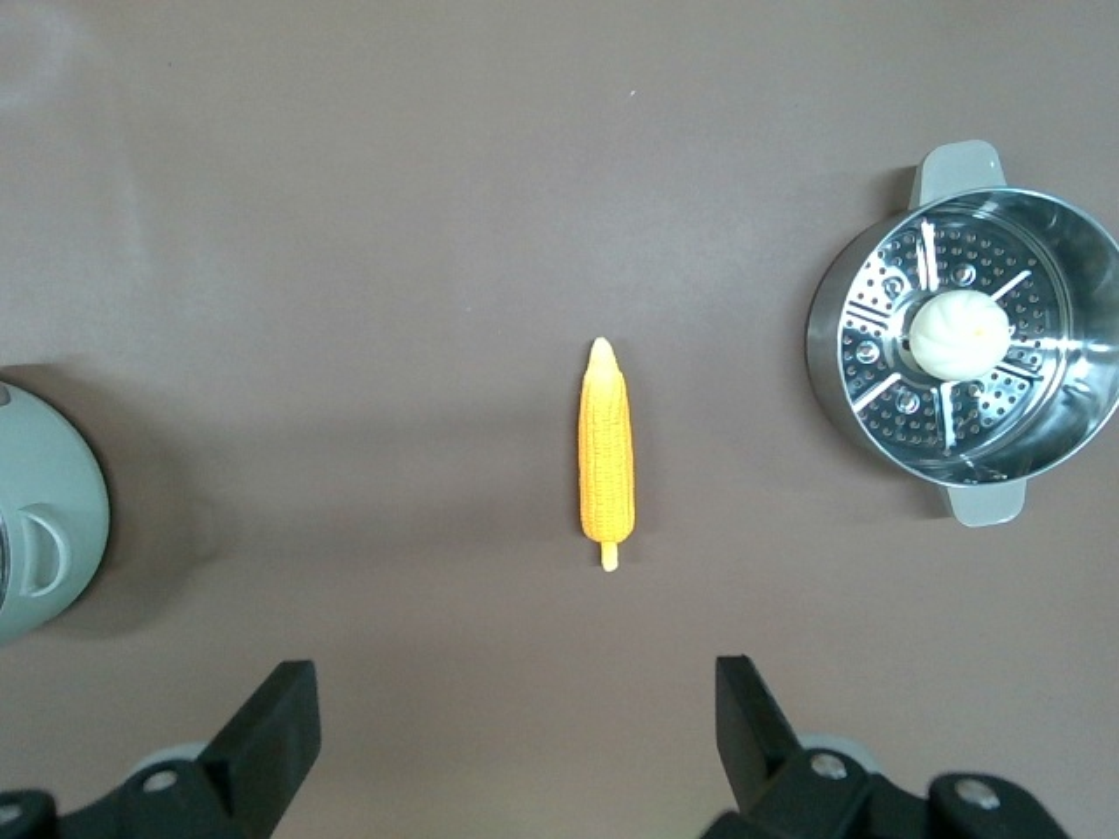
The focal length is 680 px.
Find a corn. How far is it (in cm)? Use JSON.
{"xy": [604, 406], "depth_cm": 59.8}
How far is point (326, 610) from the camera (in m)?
0.67
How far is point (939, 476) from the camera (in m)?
0.58
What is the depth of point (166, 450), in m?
0.65
